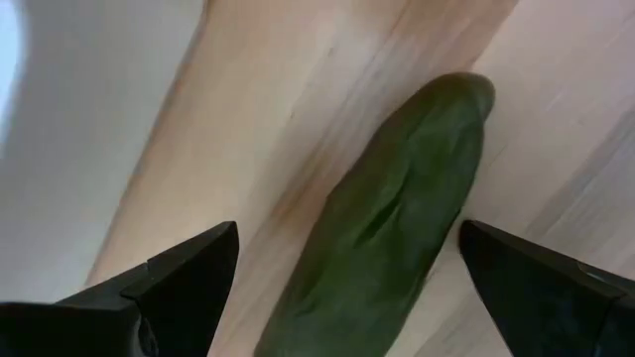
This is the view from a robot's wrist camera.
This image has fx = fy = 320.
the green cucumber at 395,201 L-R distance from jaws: Right: 1.1 cm
